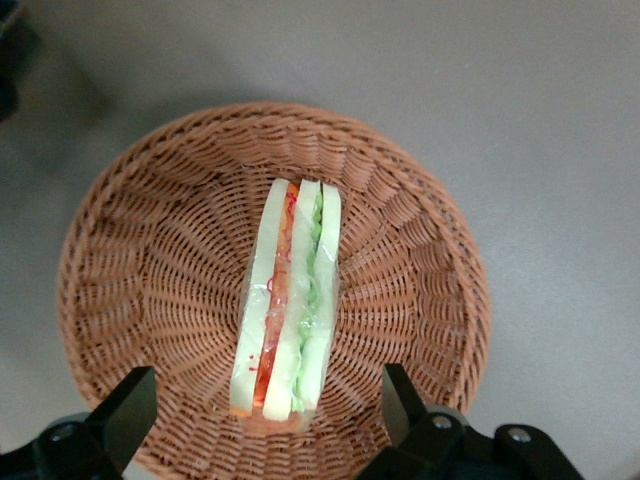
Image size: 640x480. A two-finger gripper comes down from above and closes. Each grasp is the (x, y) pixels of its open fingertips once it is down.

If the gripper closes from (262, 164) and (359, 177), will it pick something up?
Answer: No

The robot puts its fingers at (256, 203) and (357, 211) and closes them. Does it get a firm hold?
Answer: No

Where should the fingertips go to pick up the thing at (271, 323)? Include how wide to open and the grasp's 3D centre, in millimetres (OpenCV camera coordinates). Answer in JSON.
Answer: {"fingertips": [[225, 334], [346, 351]], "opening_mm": 66, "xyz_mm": [-20, 52, 209]}

